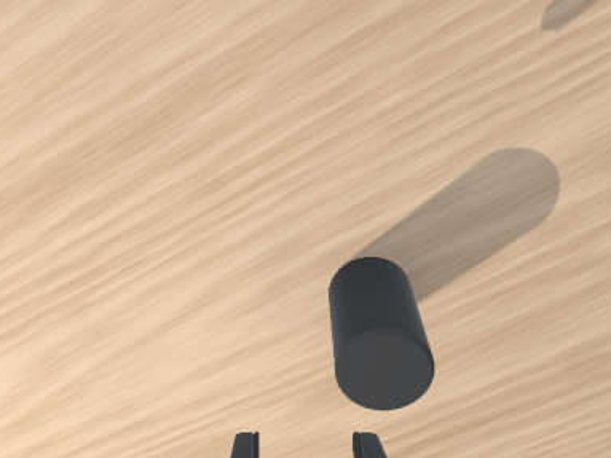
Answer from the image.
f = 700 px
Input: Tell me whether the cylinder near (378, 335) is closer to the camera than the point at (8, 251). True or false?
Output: True
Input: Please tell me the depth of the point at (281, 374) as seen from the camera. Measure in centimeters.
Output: About 24.8 cm.
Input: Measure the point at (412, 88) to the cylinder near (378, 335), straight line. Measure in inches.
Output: The distance is about 2.9 in.
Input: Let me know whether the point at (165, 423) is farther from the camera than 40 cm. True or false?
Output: False
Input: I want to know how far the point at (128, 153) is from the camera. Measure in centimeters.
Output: 21.3 cm, roughly.
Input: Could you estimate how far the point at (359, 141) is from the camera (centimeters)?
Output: Maybe 21.3 cm.
